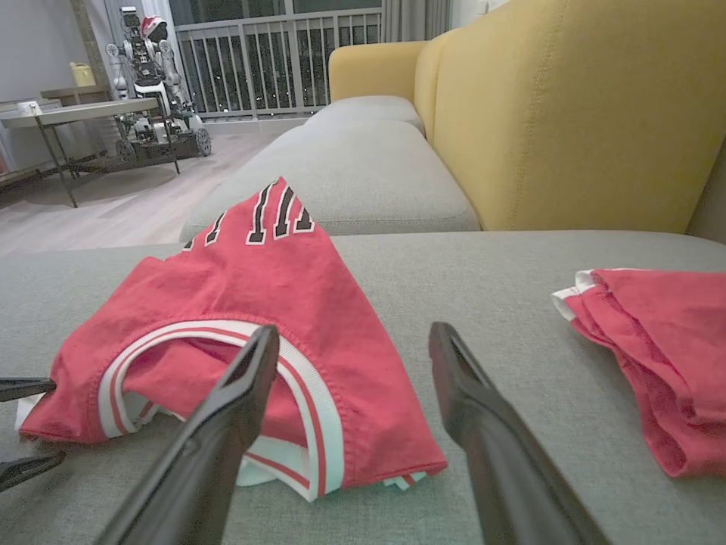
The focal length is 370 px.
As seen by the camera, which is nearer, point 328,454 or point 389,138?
point 328,454

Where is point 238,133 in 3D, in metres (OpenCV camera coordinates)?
(-1.309, -1.453, 3.981)

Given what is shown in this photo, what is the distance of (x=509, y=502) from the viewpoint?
5.9 cm

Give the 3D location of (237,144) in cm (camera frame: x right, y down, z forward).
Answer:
(-112.1, -113.6, 338.4)

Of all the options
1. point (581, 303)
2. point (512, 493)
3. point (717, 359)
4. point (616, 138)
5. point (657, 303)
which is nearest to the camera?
point (512, 493)

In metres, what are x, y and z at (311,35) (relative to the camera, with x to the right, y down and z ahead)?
(-0.491, -2.252, 3.696)

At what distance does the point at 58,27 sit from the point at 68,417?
4026 millimetres

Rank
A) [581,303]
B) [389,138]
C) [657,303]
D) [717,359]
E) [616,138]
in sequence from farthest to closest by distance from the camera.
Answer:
[389,138]
[616,138]
[581,303]
[657,303]
[717,359]

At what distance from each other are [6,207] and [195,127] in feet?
4.701

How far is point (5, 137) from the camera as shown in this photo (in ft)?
6.811

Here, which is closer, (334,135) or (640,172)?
(640,172)

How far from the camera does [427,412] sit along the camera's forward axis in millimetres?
222

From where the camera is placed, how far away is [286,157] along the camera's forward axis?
3.134 ft

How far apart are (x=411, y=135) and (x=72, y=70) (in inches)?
114.47

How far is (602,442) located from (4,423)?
0.375 metres

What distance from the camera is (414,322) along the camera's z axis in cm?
29.7

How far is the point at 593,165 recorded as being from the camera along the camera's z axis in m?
0.576

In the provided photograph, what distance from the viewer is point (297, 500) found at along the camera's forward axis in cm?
18.2

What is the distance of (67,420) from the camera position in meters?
0.194

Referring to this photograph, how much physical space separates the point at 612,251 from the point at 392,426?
0.363 meters

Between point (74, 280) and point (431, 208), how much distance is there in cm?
54.1

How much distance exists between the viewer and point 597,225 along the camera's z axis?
2.027 ft

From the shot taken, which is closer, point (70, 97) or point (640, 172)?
point (640, 172)
